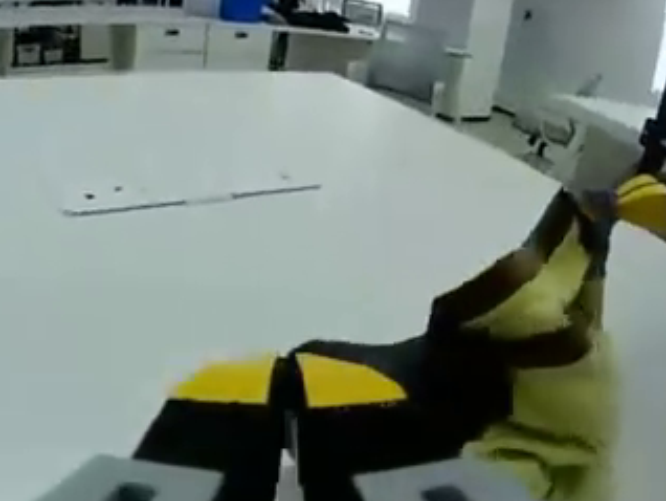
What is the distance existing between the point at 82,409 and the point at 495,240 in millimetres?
437

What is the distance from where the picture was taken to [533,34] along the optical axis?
4.211 meters

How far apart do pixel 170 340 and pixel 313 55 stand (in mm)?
3356

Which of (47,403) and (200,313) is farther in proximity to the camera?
(200,313)

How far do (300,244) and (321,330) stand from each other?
0.115 m

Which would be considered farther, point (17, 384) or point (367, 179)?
point (367, 179)

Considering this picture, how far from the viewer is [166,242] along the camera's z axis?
1.216 feet

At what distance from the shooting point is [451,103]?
12.810 ft

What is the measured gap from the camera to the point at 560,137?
103.79 inches

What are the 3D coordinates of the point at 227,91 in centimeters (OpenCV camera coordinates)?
(-21.0, -31.5, 82.3)

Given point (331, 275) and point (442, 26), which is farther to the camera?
point (442, 26)

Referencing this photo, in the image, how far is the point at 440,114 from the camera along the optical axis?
397.0cm

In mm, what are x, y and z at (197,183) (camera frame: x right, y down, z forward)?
(-150, -73, 471)

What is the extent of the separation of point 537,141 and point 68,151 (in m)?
3.095

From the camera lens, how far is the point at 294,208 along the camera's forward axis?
1.530 feet

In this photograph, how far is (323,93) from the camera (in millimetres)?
940

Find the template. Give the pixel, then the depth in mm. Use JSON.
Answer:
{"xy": [189, 193], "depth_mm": 450}

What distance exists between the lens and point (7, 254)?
0.983 ft
